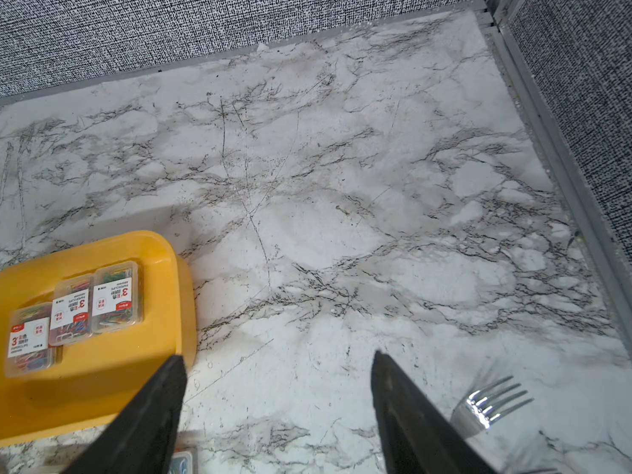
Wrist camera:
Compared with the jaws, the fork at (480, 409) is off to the right.
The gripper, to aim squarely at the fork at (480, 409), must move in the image down.
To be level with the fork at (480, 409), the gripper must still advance 10.0 cm.
